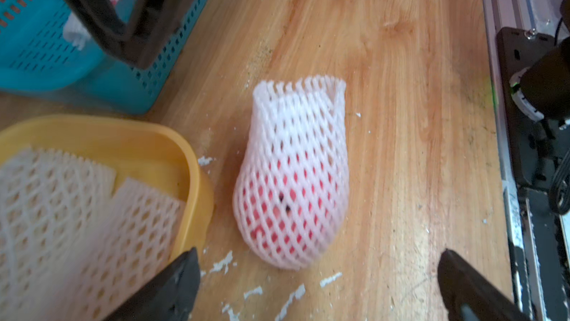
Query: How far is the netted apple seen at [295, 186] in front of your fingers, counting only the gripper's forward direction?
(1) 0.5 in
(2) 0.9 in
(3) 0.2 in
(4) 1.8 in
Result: (4) 1.8 in
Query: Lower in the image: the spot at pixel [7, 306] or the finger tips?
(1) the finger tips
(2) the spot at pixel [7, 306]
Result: (2) the spot at pixel [7, 306]
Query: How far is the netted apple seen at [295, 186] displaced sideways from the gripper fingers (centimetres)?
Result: Left by 1.3 cm
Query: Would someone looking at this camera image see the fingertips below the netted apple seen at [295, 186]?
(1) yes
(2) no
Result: (1) yes
